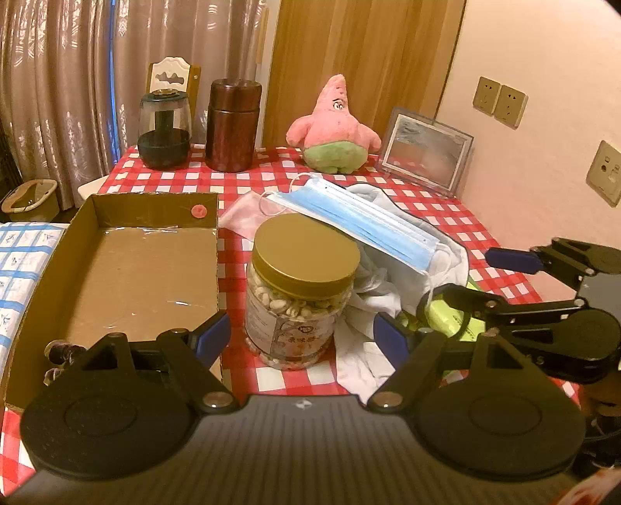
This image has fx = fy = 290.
Question: Say whether the nut jar @ 300,295 is located less than 0.1 m from the camera that shot this. (Y/N)
Answer: N

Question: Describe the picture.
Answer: A robot gripper faces a table with a red checkered cloth, holding an open cardboard box, a gold-lidded jar, a face mask, a plush toy and other household items.

Question: How far back from the lens is the cardboard box @ 128,272? Tell me briefly.
Answer: 0.340 m.

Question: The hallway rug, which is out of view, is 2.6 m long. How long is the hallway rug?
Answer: The hallway rug is 2.6 m long.

Question: Would you say the point at 329,245 is behind the red checked table @ 458,218, depth-wise, from the camera's view? (Y/N)
Answer: N

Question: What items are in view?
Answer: Cardboard box, jar, face mask, cloths, plush toy, canister, picture frame

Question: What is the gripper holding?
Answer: The gripper doesn't appear to be holding anything.

